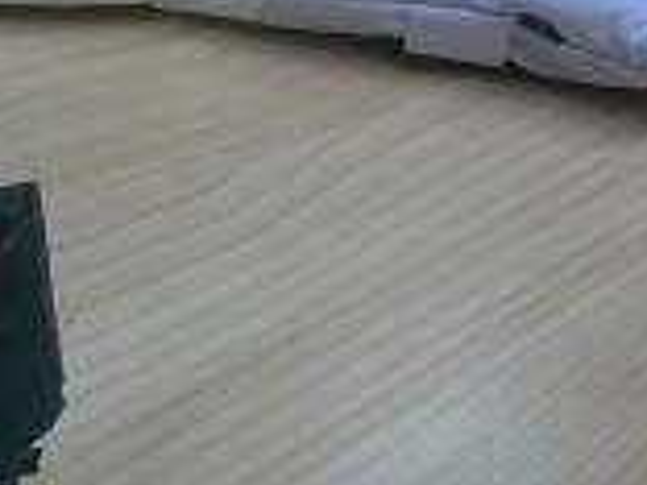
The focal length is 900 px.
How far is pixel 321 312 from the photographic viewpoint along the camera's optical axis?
17.7cm

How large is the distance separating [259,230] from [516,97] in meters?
0.08

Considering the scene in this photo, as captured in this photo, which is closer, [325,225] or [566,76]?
[325,225]

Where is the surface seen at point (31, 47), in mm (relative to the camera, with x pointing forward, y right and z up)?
(253, -79, 54)

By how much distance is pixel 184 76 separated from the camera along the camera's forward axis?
24.2cm

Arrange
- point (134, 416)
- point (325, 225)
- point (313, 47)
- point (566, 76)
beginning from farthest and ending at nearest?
point (313, 47) > point (566, 76) > point (325, 225) > point (134, 416)

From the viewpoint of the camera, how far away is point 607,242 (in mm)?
190

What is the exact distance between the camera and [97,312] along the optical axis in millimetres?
178

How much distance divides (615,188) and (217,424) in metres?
0.11

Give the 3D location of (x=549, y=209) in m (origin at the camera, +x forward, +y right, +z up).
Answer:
(0.199, 0.051, 0.007)

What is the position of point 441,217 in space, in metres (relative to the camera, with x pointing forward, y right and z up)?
(0.197, 0.026, 0.006)

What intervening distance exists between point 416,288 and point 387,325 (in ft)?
0.04

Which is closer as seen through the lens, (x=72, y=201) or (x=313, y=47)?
(x=72, y=201)

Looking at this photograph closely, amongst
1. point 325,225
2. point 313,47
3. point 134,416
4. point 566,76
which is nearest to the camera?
point 134,416

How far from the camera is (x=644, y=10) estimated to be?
0.670 ft

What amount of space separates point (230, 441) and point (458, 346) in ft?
0.15

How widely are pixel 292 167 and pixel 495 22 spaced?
6.5cm

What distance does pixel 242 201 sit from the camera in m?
0.20

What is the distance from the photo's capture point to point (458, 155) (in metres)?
0.21

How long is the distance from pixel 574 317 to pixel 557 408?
0.92 inches

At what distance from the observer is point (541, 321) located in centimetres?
17.3

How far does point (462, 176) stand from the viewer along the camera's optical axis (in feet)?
0.68
